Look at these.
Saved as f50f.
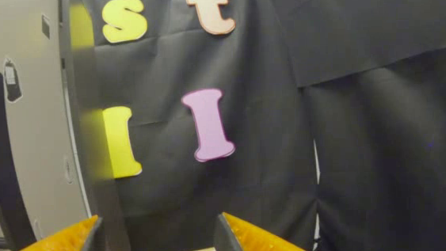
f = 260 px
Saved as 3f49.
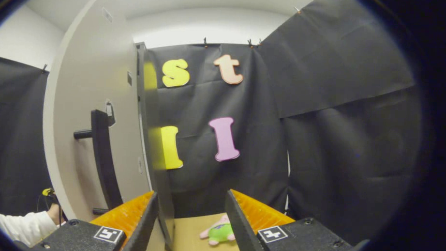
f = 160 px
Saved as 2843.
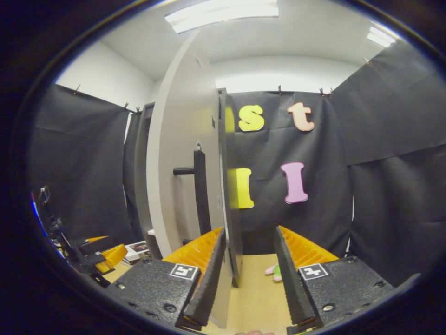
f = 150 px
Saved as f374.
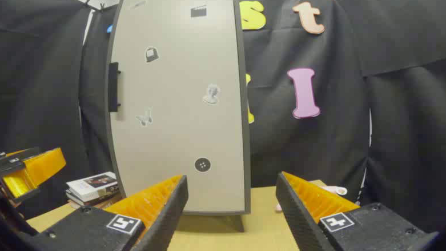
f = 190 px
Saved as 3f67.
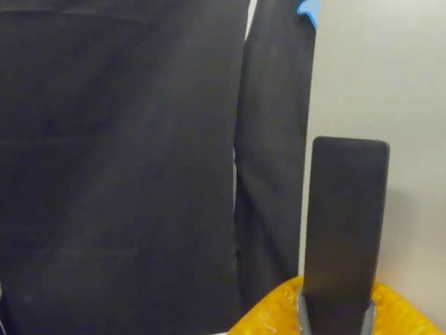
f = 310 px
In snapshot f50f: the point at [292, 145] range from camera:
0.986 m
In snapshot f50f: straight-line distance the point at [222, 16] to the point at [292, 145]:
0.658 m
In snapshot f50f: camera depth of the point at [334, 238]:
0.908 m
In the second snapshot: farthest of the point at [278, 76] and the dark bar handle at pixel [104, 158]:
the point at [278, 76]
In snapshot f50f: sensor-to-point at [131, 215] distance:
0.860 m
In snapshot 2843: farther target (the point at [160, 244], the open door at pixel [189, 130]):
the open door at pixel [189, 130]
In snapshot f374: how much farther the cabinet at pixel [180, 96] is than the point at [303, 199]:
0.349 m
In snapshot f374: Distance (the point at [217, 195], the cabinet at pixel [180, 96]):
0.326 m
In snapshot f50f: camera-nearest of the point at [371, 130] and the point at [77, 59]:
the point at [77, 59]
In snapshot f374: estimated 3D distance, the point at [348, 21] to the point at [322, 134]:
0.851 m
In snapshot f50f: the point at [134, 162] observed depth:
0.871 m
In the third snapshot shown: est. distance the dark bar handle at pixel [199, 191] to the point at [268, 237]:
0.915 m
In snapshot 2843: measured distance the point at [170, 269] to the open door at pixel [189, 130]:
0.194 m
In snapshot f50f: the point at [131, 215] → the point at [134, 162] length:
0.235 m
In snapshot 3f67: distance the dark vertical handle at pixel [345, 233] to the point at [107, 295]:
0.825 m
